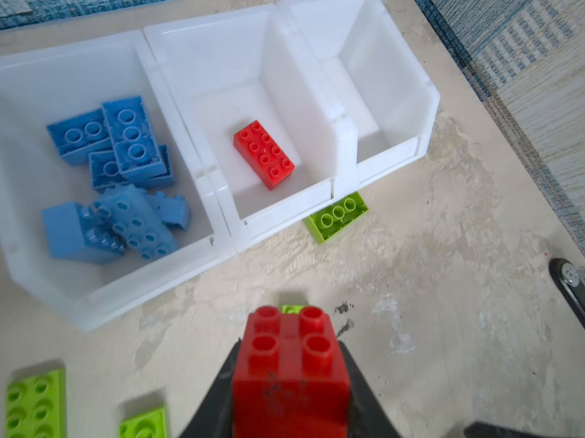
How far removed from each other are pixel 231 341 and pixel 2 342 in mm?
175

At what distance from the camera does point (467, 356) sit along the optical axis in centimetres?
28.1

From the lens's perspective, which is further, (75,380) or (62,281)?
(75,380)

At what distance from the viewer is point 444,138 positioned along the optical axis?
34.8 cm

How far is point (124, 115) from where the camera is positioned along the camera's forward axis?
0.20 metres

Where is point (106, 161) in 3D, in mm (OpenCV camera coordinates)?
(-168, -49, 217)

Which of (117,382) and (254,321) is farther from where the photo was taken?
(117,382)

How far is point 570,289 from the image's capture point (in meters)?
0.33

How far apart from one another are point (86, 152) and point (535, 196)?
1.829 feet

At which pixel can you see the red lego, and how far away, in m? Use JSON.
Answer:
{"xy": [290, 376], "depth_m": 0.067}

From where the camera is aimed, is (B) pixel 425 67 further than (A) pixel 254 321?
Yes

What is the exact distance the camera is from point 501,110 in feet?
1.38

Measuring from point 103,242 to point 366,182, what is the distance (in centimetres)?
23.7

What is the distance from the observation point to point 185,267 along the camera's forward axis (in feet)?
0.65

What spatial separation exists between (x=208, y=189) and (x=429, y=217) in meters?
0.27

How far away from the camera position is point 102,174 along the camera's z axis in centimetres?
21.2

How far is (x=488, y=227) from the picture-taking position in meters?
0.33

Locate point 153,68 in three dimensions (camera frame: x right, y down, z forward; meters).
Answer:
(-0.107, -0.109, 0.183)
